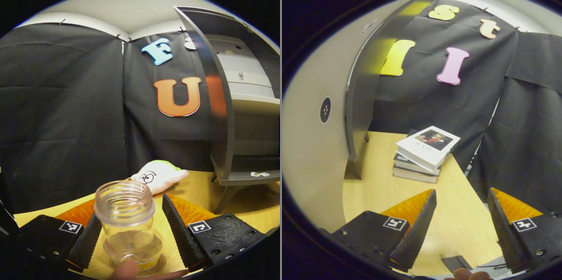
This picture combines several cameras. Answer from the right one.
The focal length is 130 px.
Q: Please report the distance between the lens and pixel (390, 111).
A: 64.1 cm.
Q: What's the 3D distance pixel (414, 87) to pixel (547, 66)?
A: 86.1 cm.
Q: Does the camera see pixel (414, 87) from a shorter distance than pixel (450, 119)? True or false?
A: True.
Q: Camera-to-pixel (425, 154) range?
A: 37.5 cm.
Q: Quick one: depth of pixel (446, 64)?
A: 57.0 cm.
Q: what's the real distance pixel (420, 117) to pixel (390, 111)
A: 17.3 cm.
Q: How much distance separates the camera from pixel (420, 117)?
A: 70.0 cm.
